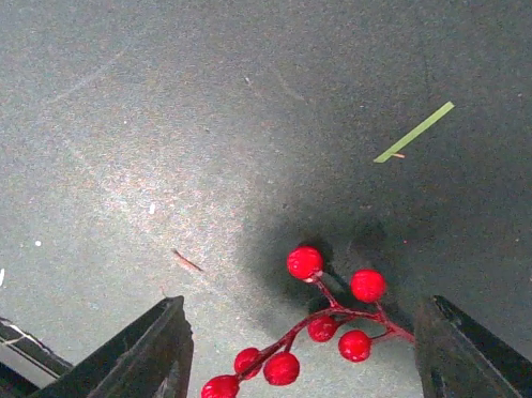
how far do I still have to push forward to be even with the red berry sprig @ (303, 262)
2.1 centimeters

